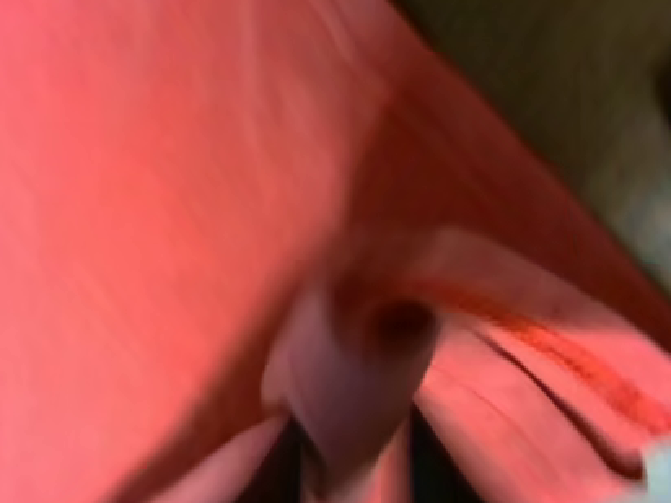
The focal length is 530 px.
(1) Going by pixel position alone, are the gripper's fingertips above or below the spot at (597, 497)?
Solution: above
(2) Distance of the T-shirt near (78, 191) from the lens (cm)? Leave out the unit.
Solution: 21.9
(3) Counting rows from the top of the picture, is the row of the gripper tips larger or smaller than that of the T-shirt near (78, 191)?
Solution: larger
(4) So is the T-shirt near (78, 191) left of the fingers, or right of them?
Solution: left
